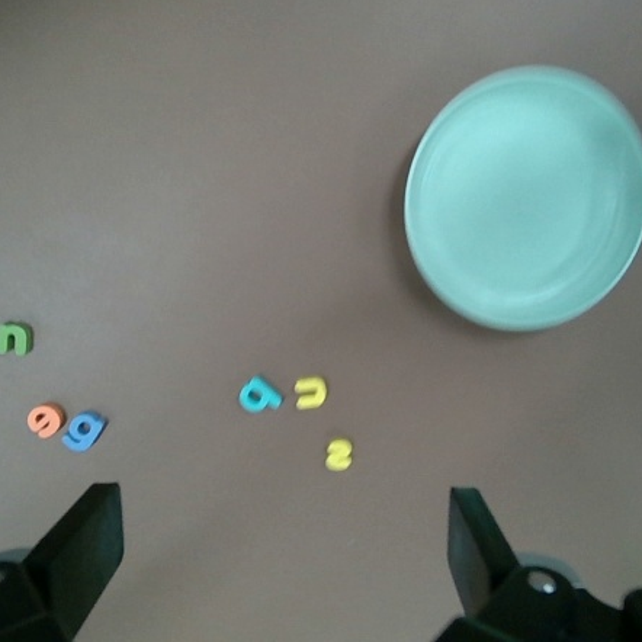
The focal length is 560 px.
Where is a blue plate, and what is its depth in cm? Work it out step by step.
Position in the image: (529, 192)
Endpoints: (527, 67), (527, 330)
Apparent size = 330 - 67 = 263 px
True size: about 20.4 cm
Depth = focal length * true size / apparent size = 560 * 20.4 / 263 = 43.4 cm
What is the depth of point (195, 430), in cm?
47.5
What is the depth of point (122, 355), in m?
0.461
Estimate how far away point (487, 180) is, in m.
0.454
